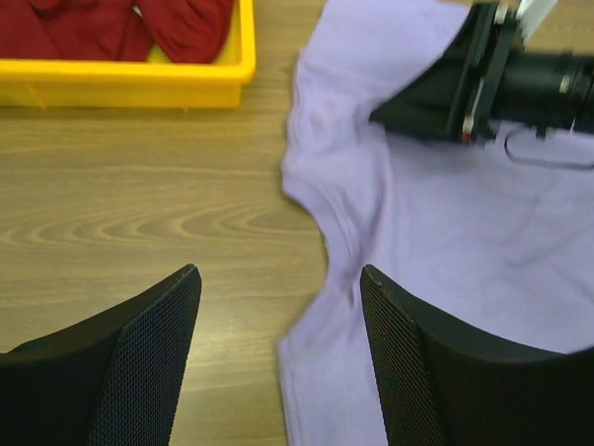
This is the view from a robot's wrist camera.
Identify whichever of the point at (355, 130) and the point at (282, 409) lies farther from the camera.
a. the point at (282, 409)
b. the point at (355, 130)
b
Tell me which of the point at (580, 58) and the point at (409, 34) is more distant from the lens.
a. the point at (580, 58)
b. the point at (409, 34)
b
Please tell me the depth of the point at (69, 211) as seen from the camera.
a. 50.2 cm
b. 32.1 cm
b
Where along the depth axis is the point at (6, 338), counting from the camera?
a. 28.1 cm
b. 41.4 cm
c. 60.9 cm
a
What's the depth of the point at (51, 118) in this frame?
a. 55.0 cm
b. 22.2 cm
c. 35.0 cm
c
